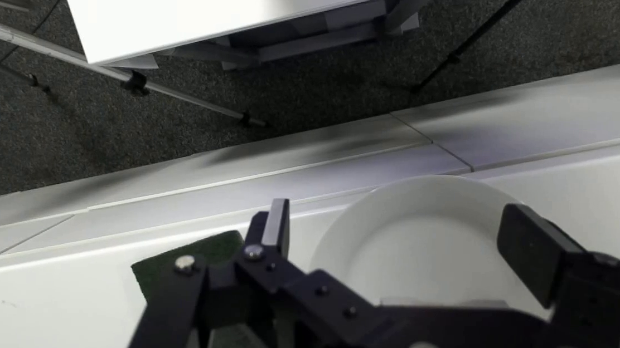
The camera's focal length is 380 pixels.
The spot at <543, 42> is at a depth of 111.5 centimetres.
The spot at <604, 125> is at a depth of 43.5 centimetres.
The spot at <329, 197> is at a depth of 40.6 centimetres.
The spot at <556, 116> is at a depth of 54.9 centimetres.
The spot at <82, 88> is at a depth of 129.2 centimetres.
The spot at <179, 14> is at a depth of 51.2 centimetres.
